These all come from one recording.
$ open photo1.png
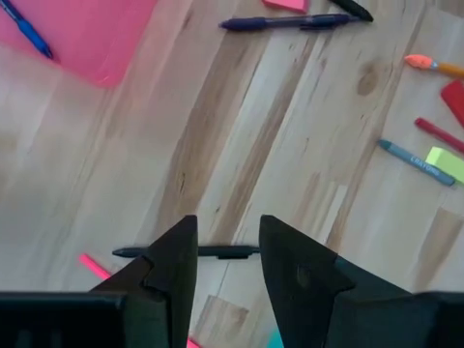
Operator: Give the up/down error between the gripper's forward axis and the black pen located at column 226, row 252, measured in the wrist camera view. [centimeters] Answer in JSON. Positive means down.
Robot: {"down_cm": 12.2}
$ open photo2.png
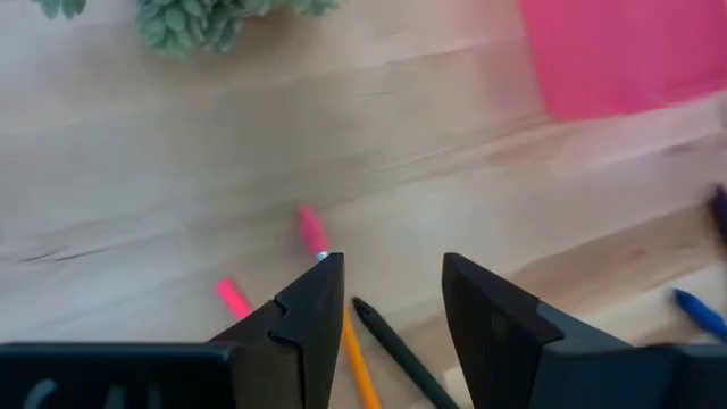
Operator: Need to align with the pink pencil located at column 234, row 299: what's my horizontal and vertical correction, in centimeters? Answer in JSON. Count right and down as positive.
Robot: {"right_cm": -7.8, "down_cm": 5.3}
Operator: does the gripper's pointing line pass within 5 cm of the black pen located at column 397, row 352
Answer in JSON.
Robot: {"answer": false}
